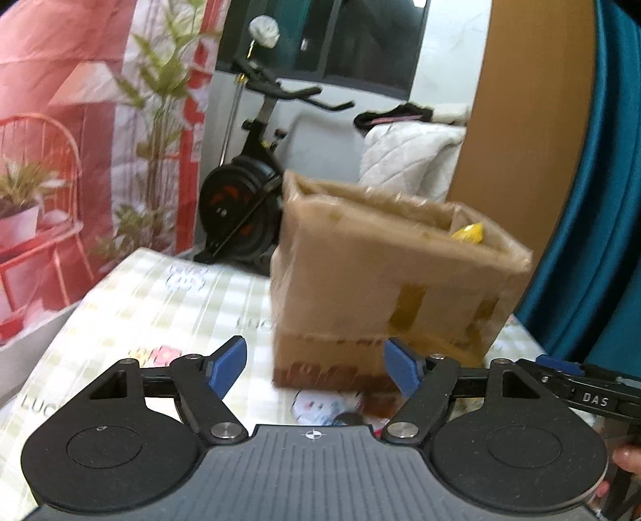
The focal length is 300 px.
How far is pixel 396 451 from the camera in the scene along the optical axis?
0.05 m

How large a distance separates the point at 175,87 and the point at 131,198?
0.38m

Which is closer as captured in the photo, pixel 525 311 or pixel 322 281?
pixel 322 281

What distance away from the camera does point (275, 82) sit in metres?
1.08

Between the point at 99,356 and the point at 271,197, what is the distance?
1.02 metres

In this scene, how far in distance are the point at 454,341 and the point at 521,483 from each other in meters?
0.29

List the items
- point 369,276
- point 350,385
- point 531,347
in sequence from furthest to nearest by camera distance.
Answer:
point 531,347 > point 350,385 > point 369,276

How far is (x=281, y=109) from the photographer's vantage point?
1277 mm

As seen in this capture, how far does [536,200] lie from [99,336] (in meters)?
0.89

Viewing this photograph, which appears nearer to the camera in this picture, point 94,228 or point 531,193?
point 531,193

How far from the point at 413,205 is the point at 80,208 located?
0.83 m

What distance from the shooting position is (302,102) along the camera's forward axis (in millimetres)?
1241

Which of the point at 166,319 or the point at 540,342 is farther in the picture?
the point at 540,342

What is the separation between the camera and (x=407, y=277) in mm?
248

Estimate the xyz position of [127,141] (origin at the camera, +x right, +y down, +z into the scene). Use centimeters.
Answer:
(-53.5, -37.5, 69.7)

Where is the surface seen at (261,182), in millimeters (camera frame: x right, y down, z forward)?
(-202, -358, 1187)

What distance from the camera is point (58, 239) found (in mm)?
600

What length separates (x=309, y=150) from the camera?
132.2 cm

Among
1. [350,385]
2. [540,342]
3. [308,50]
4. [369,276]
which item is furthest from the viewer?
[308,50]

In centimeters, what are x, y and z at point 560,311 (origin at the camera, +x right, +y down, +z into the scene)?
(63.3, 10.5, 55.7)

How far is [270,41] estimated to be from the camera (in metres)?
1.25

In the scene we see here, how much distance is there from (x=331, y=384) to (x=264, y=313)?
17.3 centimetres

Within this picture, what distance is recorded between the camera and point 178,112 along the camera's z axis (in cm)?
81.2
